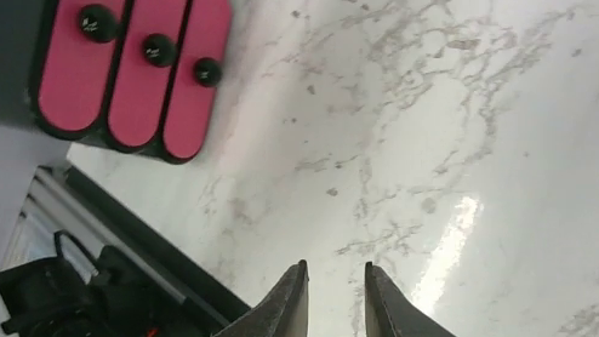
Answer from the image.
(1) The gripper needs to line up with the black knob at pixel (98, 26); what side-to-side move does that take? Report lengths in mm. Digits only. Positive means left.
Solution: 191
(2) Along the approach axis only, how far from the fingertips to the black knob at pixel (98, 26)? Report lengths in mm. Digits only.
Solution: 279
